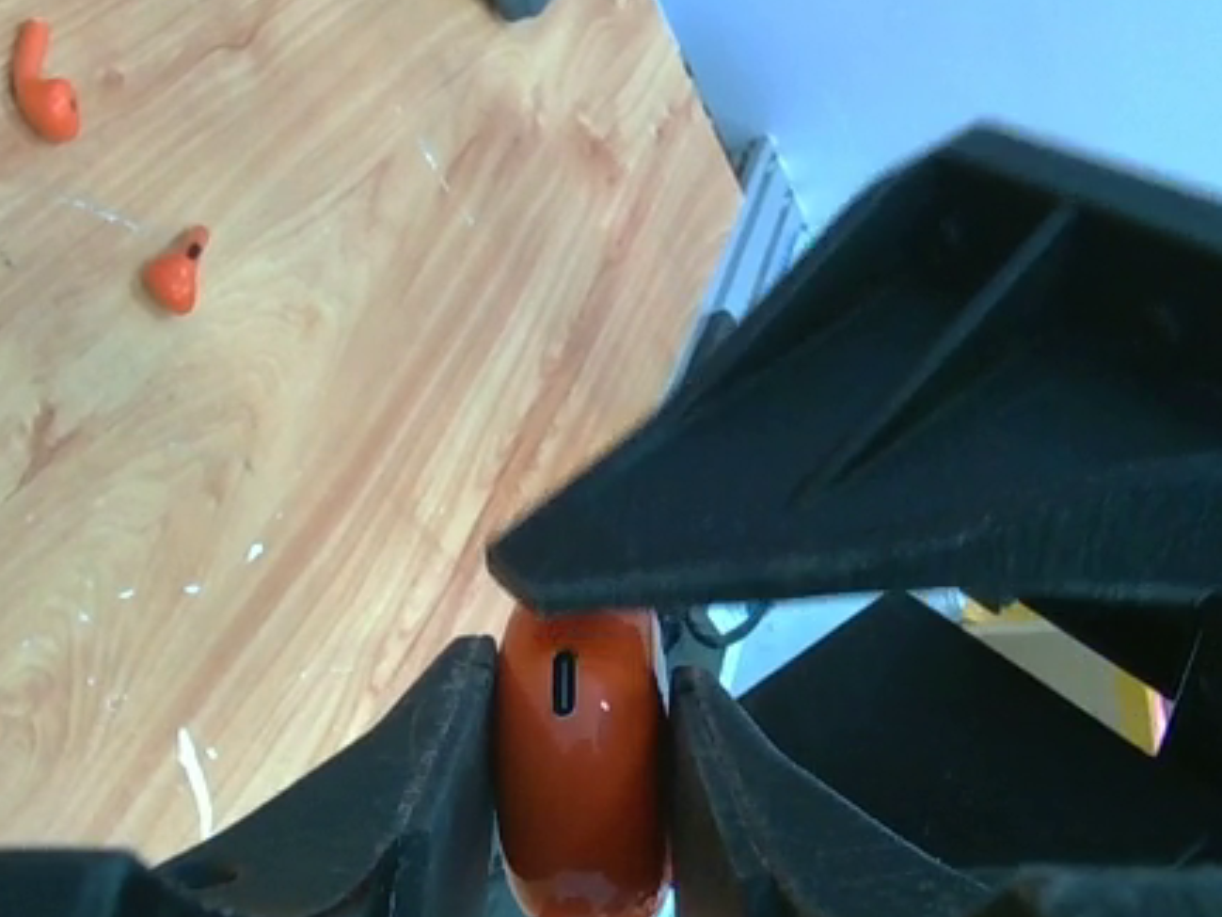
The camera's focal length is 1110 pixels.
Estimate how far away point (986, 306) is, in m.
0.13
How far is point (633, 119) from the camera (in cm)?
60.4
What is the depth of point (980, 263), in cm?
14.1
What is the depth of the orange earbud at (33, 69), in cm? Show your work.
True size ≈ 3.1 cm
Endpoints: (17, 31), (63, 140)
Size in the image = √((63 - 17)² + (140 - 31)²) = 118 px
Depth = focal length · true size / size in the image = 1110 · 3.1 / 118 = 29.2 cm
